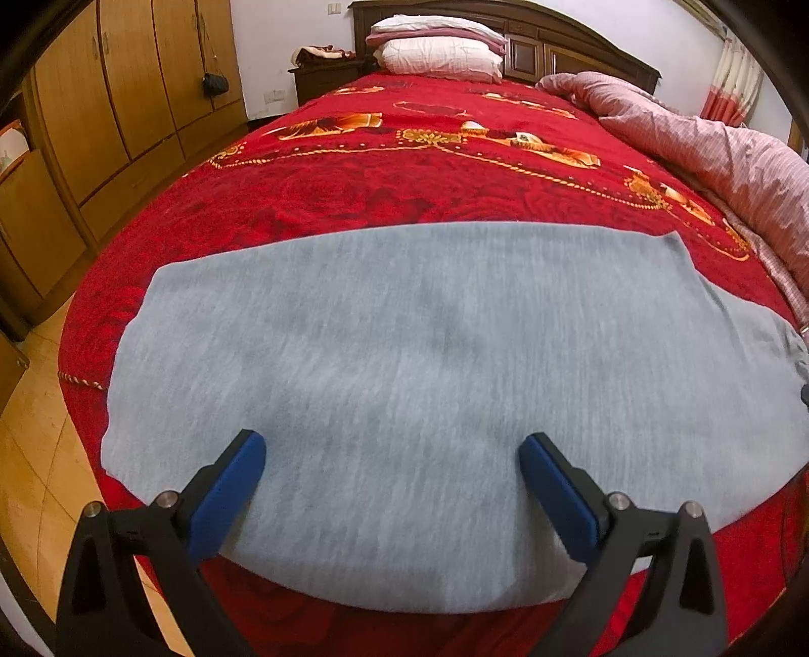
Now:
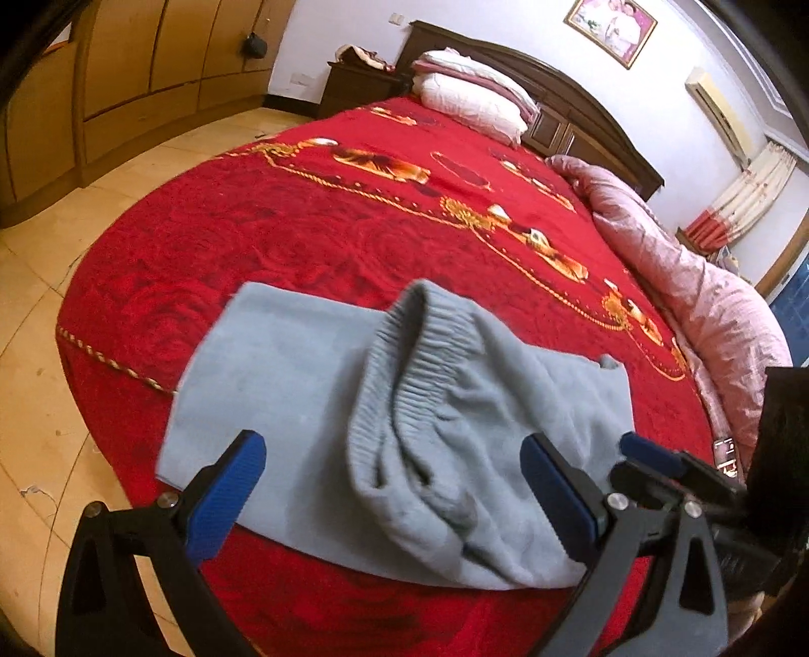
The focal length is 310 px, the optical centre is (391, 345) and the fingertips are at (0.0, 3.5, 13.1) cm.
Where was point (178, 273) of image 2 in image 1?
[119, 287]
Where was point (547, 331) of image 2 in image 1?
[546, 211]
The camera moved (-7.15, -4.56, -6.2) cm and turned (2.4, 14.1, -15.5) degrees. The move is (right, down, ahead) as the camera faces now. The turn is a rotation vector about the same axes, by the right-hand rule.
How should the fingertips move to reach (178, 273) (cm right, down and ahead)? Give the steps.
Match in image 1: (119, 287)
Lens distortion: too large to triangulate
Estimated depth ≈ 17.6 cm
Right of the camera ≈ -14.9 cm
Down from the camera ≈ -5.1 cm
From the fingertips = (right, down, depth) - fingertips = (-14.9, -5.1, 17.6) - (0.0, 3.5, 13.1) = (-14.9, -8.6, 4.5) cm
Is that point where the fingertips would close? no
